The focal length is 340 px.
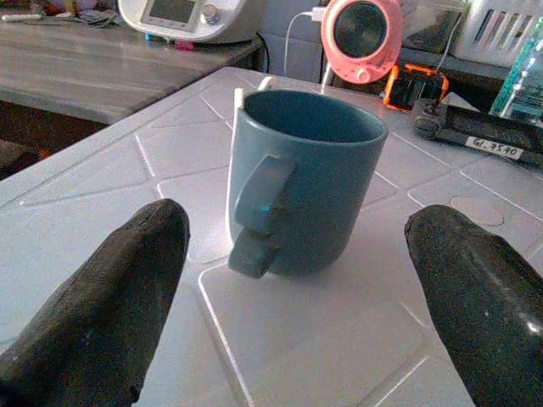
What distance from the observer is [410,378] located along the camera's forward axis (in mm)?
150

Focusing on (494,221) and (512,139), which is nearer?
(494,221)

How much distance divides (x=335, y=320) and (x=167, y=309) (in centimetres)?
10.9

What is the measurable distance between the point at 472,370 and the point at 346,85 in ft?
1.91

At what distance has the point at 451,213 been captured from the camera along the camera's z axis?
88 mm

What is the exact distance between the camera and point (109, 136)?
31.8cm

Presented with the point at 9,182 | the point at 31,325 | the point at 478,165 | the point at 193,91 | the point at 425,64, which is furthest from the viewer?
the point at 425,64

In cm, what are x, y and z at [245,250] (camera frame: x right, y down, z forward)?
(-1.0, 2.1, 13.7)

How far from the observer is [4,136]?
43.5 centimetres

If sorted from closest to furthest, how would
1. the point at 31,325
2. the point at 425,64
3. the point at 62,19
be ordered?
the point at 31,325 < the point at 425,64 < the point at 62,19

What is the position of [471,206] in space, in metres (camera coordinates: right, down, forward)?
(0.173, 0.007, 0.295)

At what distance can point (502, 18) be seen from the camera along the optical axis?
502 millimetres

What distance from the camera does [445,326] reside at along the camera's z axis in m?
0.08

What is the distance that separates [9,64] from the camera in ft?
1.48

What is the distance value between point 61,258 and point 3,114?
33.5 cm

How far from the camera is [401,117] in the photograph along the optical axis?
495mm

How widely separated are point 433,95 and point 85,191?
1.539ft

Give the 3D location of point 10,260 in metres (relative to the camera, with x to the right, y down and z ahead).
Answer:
(-0.136, 0.033, 0.177)

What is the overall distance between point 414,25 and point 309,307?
0.54 m

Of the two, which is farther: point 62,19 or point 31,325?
point 62,19

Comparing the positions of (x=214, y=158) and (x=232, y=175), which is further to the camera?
(x=214, y=158)

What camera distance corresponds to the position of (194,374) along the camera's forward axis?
138 mm

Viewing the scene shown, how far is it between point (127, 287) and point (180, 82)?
1.546 ft
